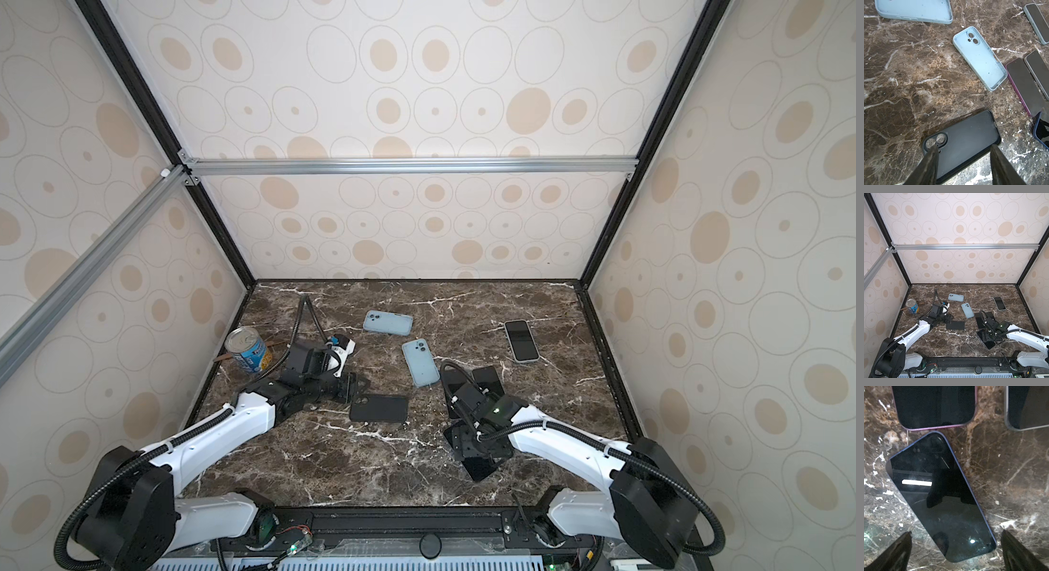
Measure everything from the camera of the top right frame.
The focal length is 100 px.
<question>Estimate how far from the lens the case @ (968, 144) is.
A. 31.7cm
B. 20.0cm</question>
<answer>B. 20.0cm</answer>
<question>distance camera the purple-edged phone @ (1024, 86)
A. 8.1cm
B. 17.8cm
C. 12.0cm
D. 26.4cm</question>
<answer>D. 26.4cm</answer>
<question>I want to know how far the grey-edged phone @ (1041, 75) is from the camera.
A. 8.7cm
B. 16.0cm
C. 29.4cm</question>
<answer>C. 29.4cm</answer>
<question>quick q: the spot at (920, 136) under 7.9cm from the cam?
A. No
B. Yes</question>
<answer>A. No</answer>
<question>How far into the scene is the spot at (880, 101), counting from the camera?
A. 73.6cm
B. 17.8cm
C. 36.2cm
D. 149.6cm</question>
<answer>B. 17.8cm</answer>
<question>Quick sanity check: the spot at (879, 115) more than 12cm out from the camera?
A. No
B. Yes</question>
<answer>B. Yes</answer>
